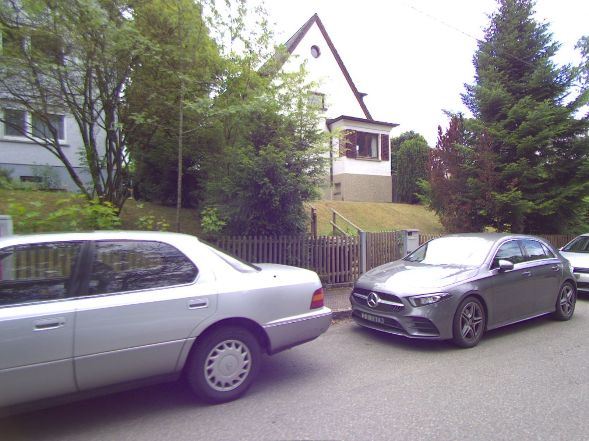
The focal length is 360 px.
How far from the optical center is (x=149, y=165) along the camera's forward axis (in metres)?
13.9

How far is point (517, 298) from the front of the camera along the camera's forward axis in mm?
5219

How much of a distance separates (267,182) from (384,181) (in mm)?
15737

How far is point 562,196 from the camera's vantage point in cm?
1188

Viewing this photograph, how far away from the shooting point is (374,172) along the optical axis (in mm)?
20733

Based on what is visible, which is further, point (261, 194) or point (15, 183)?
point (15, 183)

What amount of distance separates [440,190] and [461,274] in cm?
907

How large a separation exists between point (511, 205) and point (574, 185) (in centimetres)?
204

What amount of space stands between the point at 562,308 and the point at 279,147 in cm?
568

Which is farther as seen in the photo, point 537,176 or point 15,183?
point 537,176

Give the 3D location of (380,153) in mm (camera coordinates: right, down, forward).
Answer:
(5025, -3774, 20940)

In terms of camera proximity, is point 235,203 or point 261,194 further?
point 235,203

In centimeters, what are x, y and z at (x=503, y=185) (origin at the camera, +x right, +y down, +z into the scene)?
(710, -116, 1206)

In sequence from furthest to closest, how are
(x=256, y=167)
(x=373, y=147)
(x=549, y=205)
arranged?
1. (x=373, y=147)
2. (x=549, y=205)
3. (x=256, y=167)

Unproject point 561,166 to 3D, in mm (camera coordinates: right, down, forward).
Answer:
(9015, -1769, 11932)

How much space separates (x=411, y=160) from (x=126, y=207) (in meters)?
13.6

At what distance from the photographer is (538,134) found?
439 inches

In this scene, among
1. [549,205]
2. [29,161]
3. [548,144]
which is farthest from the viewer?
[29,161]

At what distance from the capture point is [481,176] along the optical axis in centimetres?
1122

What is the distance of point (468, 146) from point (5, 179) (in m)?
16.6

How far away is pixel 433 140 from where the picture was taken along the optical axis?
1292 cm

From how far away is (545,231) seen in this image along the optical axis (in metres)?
13.7

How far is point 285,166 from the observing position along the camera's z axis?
813 centimetres
